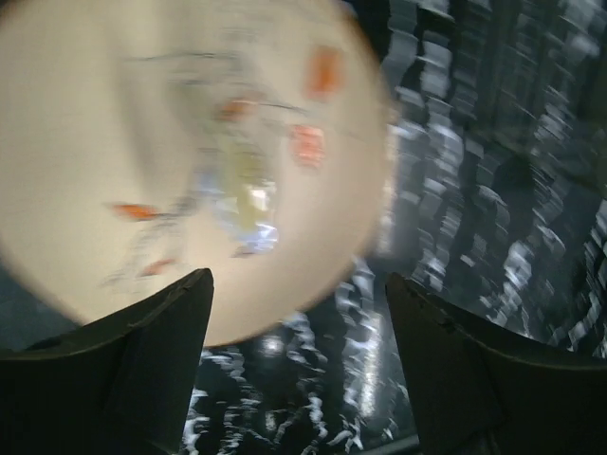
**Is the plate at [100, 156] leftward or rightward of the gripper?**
left

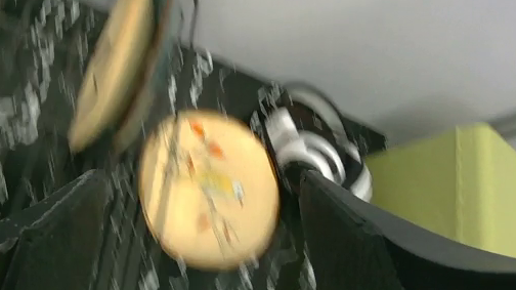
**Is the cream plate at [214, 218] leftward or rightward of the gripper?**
right

